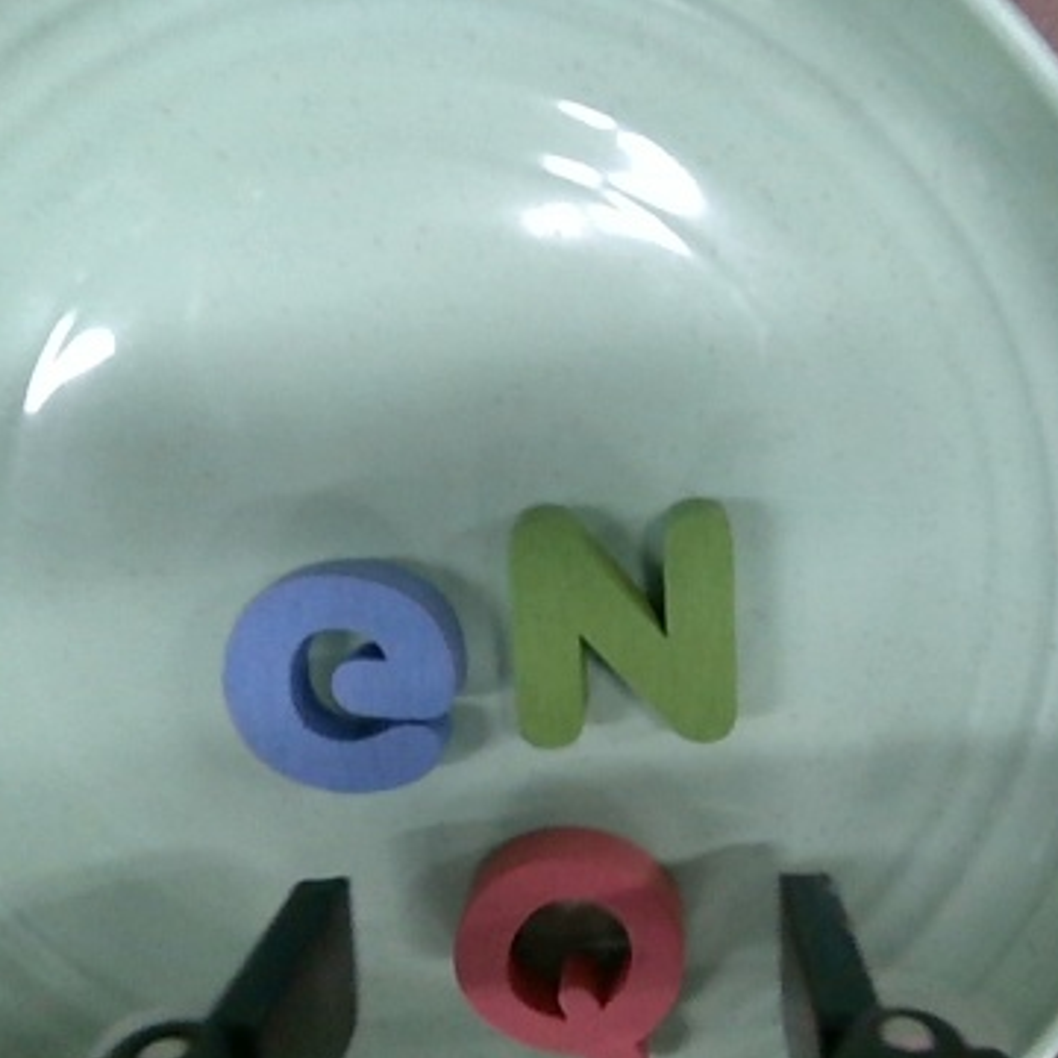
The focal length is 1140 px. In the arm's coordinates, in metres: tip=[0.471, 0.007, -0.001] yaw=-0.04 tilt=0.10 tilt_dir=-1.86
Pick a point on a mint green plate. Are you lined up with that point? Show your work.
Mint green plate: pixel (230, 198)
Going straight down, the gripper lands at: (564, 919)
Offset right in the picture ~ -0.040 m
Offset up in the picture ~ 0.101 m
Picture right, in the arm's axes = (cos(yaw), sin(yaw)) = (cos(-0.04), sin(-0.04)) = (0.999, -0.040)
Picture up, in the arm's axes = (-sin(yaw), cos(yaw)) = (0.040, 0.999)
Move = offset right * picture right + offset up * picture up = -0.040 * (0.999, -0.040) + 0.101 * (0.040, 0.999) = (-0.036, 0.102) m
New position = tip + move = (0.471, 0.007) + (-0.036, 0.102) = (0.435, 0.109) m
Length of the move = sqrt((-0.036)**2 + 0.102**2) = 0.108 m
Lined up (within 0.02 m)? 0.108 >= 0.02, so no
